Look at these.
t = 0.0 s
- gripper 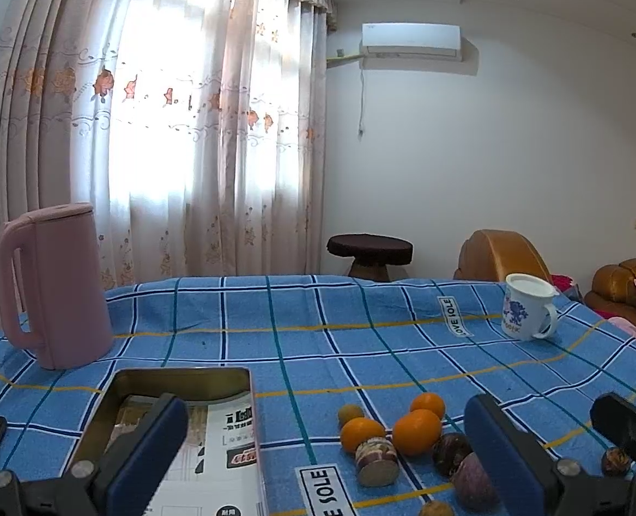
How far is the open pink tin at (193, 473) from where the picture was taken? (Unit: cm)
approximately 22.0 cm
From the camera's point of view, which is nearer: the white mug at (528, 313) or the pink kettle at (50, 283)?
the pink kettle
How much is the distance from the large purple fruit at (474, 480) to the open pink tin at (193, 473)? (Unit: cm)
approximately 22.4 cm
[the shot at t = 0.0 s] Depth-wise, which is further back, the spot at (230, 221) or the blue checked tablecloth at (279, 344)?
the spot at (230, 221)
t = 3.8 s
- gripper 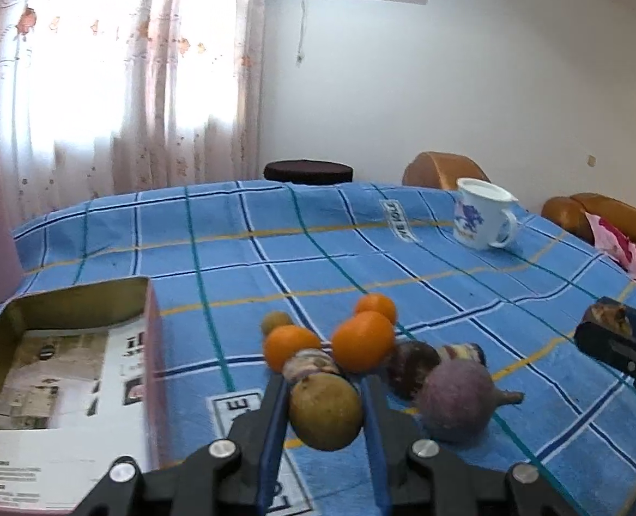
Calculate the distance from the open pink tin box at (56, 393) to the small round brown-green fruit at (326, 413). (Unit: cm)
approximately 20.9 cm
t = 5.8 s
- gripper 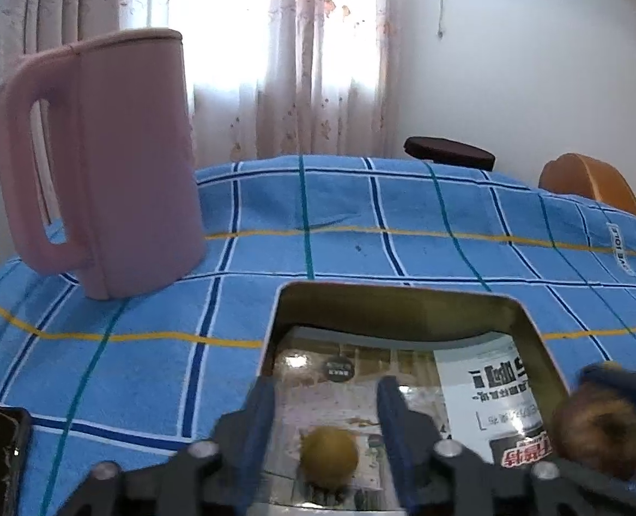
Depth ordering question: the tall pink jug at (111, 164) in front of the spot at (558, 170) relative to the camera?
yes
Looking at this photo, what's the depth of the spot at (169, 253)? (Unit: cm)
approximately 26.0 cm
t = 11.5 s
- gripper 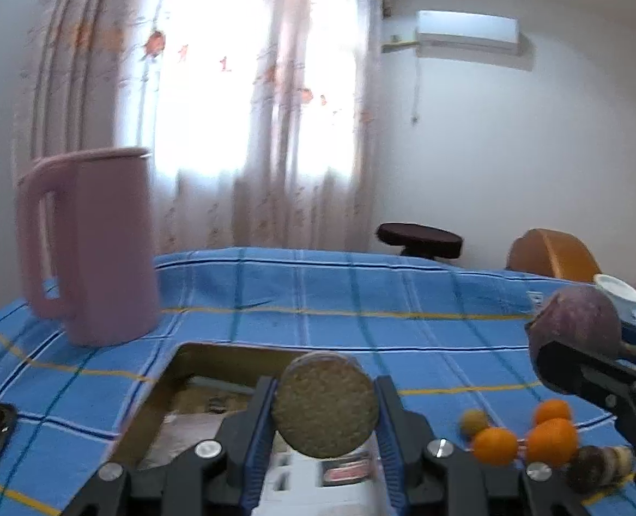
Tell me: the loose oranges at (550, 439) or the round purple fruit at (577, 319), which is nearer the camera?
the round purple fruit
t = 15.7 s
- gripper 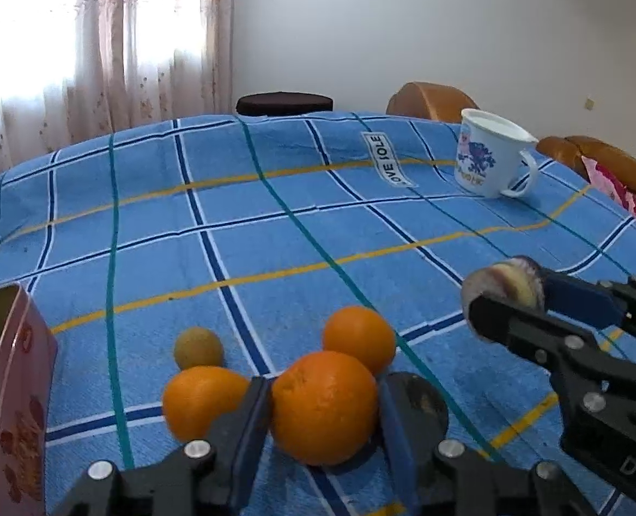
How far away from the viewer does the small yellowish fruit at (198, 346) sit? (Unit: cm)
approximately 14.6 cm
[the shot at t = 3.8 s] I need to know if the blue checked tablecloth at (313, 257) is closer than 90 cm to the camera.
yes
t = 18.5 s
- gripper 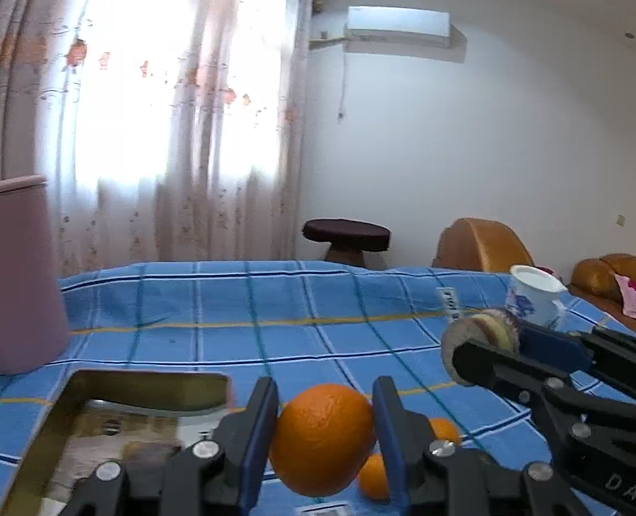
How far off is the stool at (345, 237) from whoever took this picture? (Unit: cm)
approximately 213.1 cm
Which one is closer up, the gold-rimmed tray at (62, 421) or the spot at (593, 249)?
the gold-rimmed tray at (62, 421)
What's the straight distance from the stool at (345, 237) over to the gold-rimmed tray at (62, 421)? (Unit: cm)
approximately 200.2 cm
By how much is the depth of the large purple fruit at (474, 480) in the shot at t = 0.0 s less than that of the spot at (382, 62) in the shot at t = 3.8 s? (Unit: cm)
202.0 cm
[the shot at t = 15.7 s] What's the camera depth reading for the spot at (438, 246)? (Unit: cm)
approximately 26.5 cm
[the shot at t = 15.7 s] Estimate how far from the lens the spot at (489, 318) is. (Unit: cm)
approximately 11.6 cm
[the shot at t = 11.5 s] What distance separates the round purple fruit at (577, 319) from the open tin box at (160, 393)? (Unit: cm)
approximately 25.3 cm
